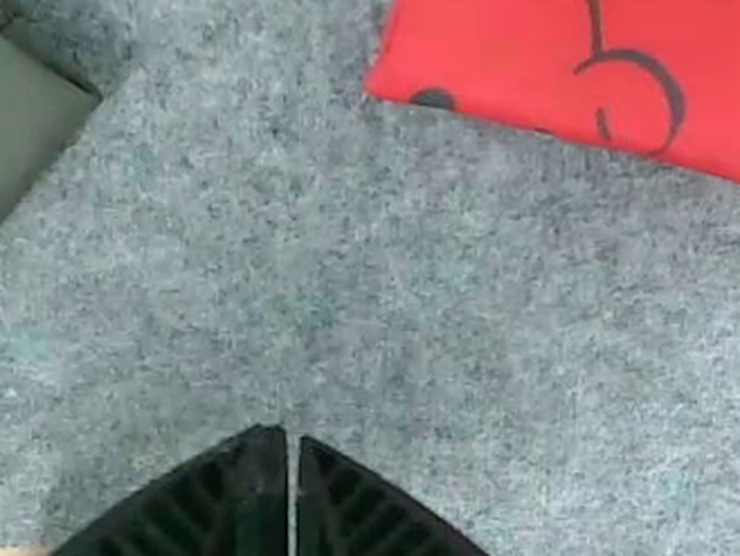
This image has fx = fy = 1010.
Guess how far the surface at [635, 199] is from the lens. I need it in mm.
222 millimetres
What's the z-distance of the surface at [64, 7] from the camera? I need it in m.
0.20 metres
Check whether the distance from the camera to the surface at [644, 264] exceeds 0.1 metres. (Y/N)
Y
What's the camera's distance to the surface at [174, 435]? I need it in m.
0.24 metres
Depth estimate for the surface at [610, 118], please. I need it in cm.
20 centimetres
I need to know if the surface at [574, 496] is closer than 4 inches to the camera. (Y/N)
N
